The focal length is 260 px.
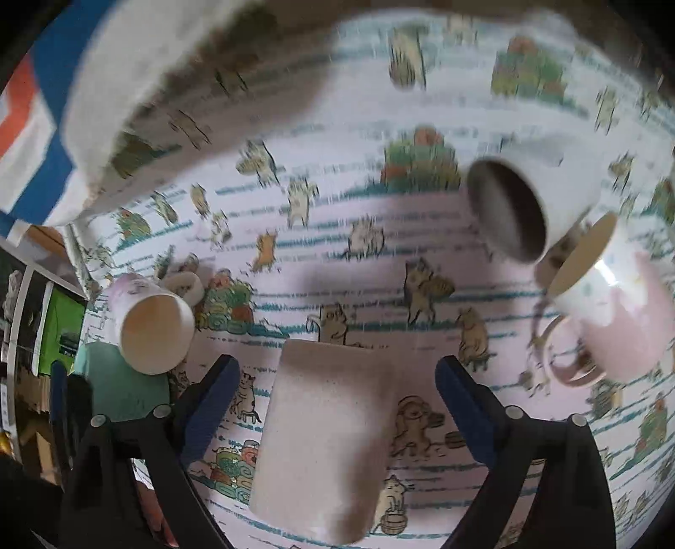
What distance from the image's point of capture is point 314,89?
0.155 metres

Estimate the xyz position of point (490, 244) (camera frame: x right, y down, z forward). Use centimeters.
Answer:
(12.3, -3.3, 18.1)

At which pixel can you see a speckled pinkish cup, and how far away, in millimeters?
(325, 439), 107 millimeters

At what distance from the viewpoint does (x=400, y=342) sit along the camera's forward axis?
0.174 m

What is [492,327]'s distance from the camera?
159 millimetres

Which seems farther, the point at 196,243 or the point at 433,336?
the point at 196,243

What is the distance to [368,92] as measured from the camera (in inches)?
6.12

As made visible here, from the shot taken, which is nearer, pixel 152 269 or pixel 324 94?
pixel 324 94

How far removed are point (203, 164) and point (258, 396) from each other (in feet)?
0.751

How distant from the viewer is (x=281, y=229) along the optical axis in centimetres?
24.2

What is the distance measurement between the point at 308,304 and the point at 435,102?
19.2 cm

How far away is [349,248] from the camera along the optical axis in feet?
0.701

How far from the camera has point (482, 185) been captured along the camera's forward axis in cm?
17.4

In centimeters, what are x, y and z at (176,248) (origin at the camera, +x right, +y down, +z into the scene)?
(-20.5, -4.6, 28.2)

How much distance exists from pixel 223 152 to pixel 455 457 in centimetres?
31.9

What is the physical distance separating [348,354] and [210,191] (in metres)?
0.240

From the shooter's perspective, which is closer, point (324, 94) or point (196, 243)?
point (324, 94)

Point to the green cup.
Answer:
(122, 384)

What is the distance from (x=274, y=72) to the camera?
140 millimetres

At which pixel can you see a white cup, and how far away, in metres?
[527, 203], 0.171 metres
